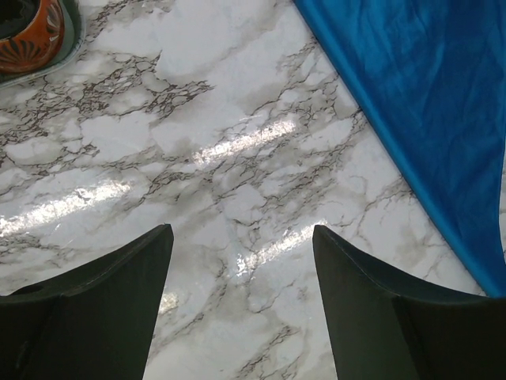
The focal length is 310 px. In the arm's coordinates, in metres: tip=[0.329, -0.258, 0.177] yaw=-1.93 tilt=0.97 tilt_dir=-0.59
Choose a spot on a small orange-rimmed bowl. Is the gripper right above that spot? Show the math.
Small orange-rimmed bowl: pixel (25, 51)
Where the gripper would land: (195, 222)
Offset right in the picture ~ -0.127 m
Offset up in the picture ~ 0.123 m
Picture right, in the arm's axes = (cos(yaw), sin(yaw)) = (cos(-1.93), sin(-1.93)) = (-0.352, -0.936)
Picture up, in the arm's axes = (-sin(yaw), cos(yaw)) = (0.936, -0.352)
Move = offset right * picture right + offset up * picture up = -0.127 * (-0.352, -0.936) + 0.123 * (0.936, -0.352) = (0.160, 0.076) m
New position = tip + move = (0.329, -0.258) + (0.160, 0.076) = (0.489, -0.182) m
Length of the move = sqrt(0.160**2 + 0.076**2) = 0.177 m
Lined up (within 0.02 m)? 0.177 >= 0.02, so no
